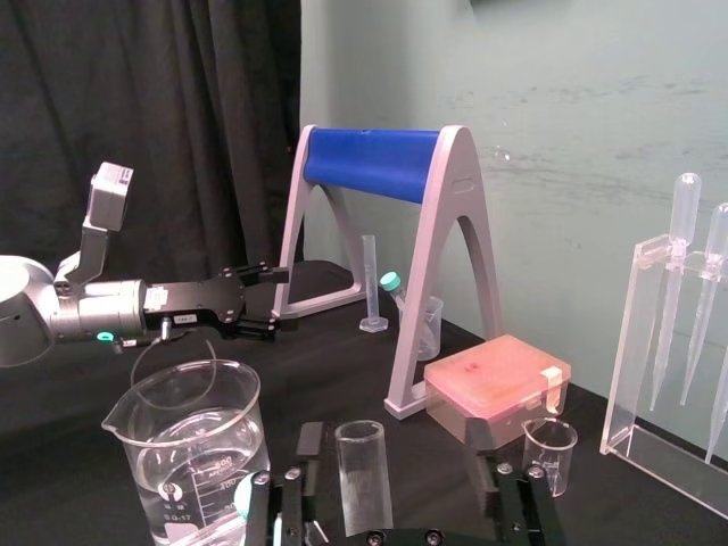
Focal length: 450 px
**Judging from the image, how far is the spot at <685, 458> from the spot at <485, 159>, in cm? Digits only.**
62.5

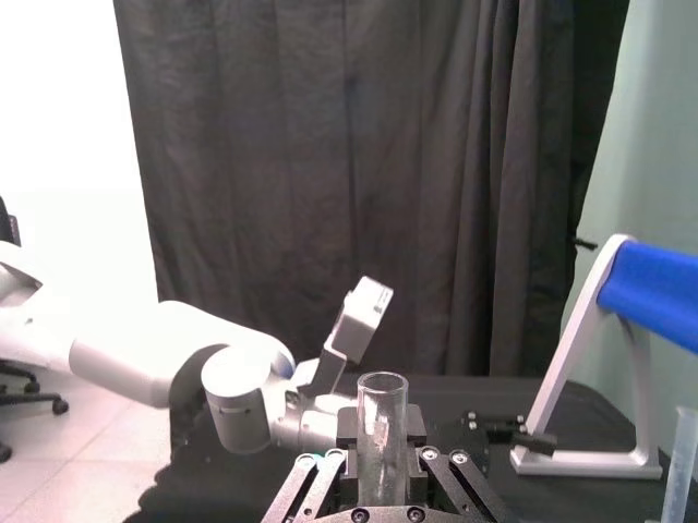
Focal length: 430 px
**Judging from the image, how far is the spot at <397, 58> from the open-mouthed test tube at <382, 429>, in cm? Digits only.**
111.3

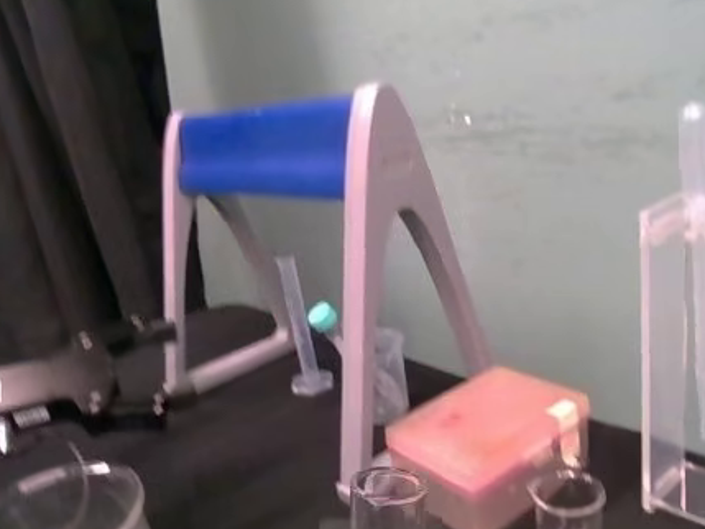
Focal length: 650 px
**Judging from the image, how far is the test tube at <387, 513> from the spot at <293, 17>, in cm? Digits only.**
103.2

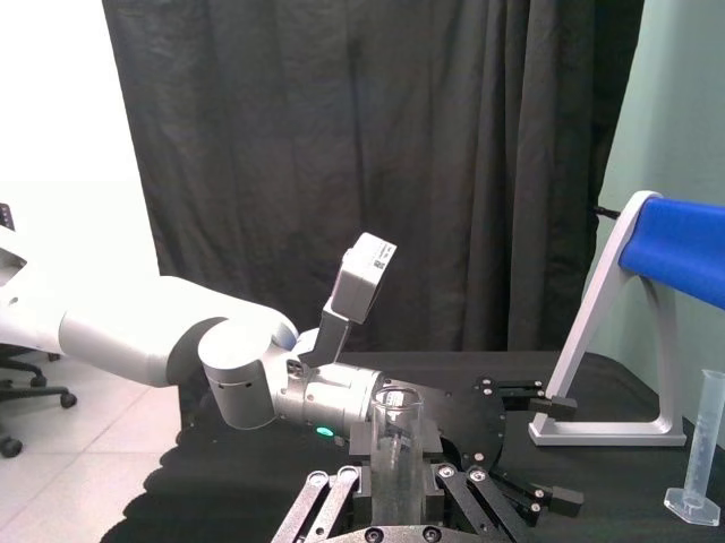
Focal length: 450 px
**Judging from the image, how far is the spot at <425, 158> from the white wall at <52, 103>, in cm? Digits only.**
170.4

